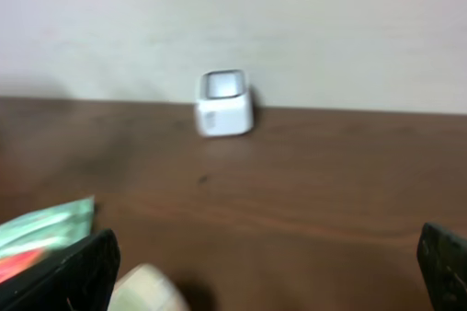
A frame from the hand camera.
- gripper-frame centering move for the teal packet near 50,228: Left by 23.0 centimeters, down by 14.4 centimeters
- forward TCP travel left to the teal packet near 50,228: 17.8 centimeters
